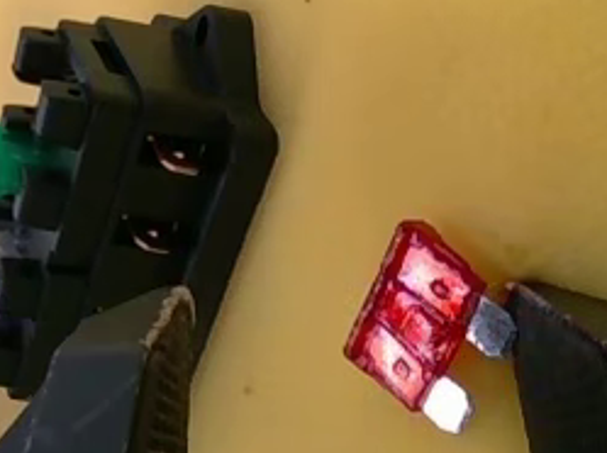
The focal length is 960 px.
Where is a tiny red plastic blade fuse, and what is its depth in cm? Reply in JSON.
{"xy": [408, 330], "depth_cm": 10.7}
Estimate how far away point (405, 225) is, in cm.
10.8
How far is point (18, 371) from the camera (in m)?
0.153
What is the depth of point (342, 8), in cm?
13.2
